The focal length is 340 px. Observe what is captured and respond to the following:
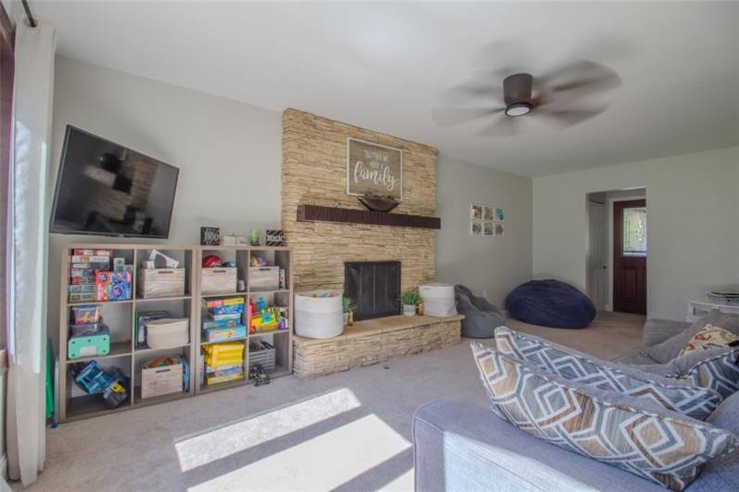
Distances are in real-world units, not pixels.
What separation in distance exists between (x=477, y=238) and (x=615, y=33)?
140 inches

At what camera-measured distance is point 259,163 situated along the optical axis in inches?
130

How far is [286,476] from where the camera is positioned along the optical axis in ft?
5.62

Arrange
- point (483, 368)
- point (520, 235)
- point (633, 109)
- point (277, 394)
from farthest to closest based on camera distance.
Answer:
point (520, 235) > point (633, 109) > point (277, 394) > point (483, 368)

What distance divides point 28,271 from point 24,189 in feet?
1.29

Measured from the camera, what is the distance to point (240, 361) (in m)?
2.85

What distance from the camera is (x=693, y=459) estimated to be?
0.69m

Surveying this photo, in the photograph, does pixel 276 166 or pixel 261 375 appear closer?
pixel 261 375

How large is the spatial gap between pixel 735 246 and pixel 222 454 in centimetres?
618

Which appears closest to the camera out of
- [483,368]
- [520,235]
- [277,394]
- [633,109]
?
[483,368]

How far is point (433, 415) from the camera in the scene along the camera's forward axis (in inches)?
41.5

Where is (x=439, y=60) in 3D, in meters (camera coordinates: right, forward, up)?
(0.50, 2.43, 1.32)

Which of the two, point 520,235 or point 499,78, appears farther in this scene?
point 520,235

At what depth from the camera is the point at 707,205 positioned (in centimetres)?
462

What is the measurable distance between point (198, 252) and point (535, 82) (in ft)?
9.65

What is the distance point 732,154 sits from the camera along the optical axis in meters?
4.43

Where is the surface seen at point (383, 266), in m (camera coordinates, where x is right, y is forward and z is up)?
(0.17, 4.07, -0.25)

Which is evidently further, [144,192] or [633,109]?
[633,109]

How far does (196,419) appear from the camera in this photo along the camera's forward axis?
7.39ft

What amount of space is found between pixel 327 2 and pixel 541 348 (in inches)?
78.7

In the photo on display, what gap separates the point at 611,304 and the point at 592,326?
176cm

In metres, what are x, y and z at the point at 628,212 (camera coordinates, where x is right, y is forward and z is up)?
(4.81, 6.34, 0.63)

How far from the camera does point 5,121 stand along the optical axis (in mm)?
1672
